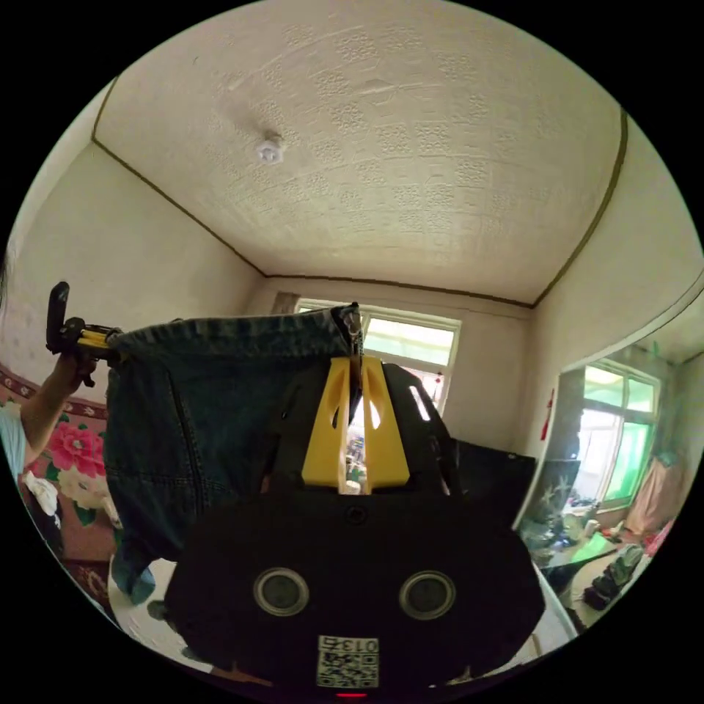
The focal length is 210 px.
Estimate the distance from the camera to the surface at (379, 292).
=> 2.43 m
